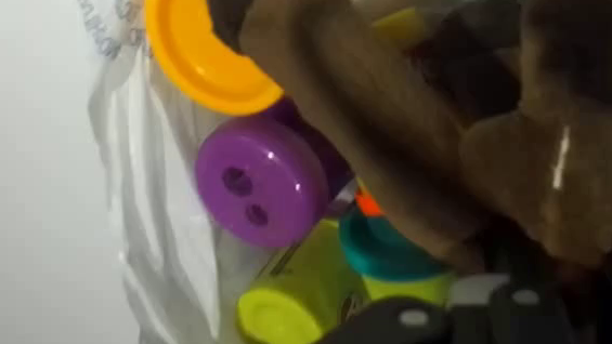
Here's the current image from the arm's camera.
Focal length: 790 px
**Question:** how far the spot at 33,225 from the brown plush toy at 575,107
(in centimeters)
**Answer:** 36.2

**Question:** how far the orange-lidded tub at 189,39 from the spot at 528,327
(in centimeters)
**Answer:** 16.3

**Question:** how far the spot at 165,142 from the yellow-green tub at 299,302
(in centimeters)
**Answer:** 6.9

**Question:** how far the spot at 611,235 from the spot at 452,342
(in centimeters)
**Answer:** 4.2

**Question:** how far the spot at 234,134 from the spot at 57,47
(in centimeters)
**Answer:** 14.9

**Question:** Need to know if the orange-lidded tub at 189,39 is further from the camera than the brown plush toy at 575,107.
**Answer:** yes

